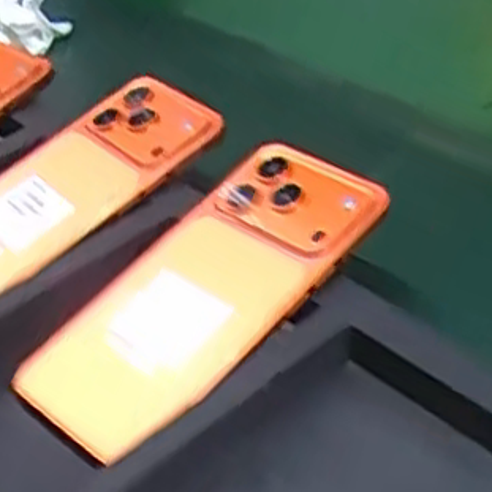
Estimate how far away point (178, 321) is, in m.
0.39
